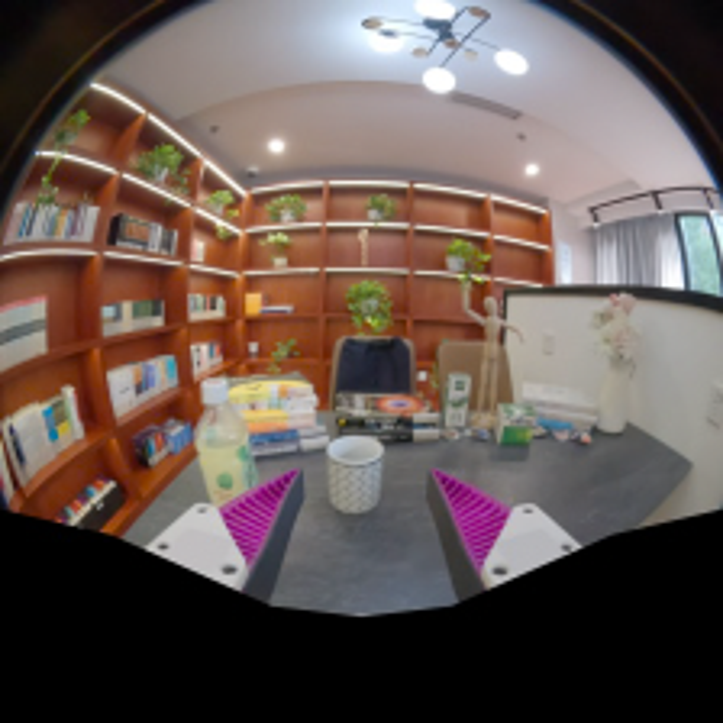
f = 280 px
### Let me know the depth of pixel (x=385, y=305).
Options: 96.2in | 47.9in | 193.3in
96.2in

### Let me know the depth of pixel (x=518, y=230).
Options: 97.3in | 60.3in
97.3in

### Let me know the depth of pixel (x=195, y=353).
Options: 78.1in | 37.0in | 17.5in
78.1in

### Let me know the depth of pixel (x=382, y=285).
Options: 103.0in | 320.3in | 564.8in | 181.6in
103.0in

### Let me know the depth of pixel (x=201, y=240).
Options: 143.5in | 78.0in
78.0in

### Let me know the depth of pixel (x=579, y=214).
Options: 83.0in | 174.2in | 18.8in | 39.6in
83.0in

